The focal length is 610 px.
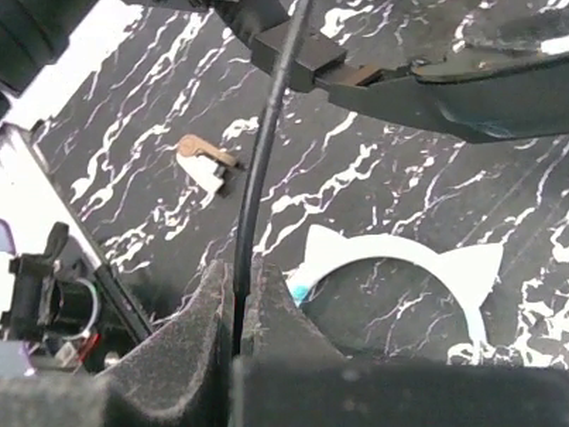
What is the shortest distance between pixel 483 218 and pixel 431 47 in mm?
169

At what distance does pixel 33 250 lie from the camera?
2.467 feet

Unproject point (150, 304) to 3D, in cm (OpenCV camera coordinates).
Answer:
(-14.0, 9.5, 64.1)

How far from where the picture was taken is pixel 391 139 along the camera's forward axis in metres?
0.56

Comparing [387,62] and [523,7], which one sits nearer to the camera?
[523,7]

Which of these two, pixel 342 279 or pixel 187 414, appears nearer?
pixel 187 414

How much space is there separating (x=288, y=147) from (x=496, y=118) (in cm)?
44.3

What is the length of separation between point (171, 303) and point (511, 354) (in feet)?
1.09

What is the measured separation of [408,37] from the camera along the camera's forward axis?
0.57 m

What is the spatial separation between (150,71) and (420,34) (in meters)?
0.33

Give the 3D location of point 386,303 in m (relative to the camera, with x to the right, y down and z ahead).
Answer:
(0.086, 0.075, 0.520)

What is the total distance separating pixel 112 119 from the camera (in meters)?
0.74

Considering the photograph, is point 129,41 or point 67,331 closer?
point 67,331

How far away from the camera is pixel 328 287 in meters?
0.55

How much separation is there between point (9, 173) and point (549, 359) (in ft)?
2.26

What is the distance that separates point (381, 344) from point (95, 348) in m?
0.32

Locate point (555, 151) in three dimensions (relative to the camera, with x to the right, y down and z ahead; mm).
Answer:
(214, -49, 484)

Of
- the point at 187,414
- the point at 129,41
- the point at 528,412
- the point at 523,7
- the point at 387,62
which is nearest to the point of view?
the point at 528,412

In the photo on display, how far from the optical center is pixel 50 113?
0.80 metres

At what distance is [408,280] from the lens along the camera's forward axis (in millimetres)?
515

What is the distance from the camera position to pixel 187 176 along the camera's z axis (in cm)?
66.0

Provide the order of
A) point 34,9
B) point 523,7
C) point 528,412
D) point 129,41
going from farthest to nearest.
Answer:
point 129,41 → point 523,7 → point 34,9 → point 528,412

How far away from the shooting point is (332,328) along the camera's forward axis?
0.54 m
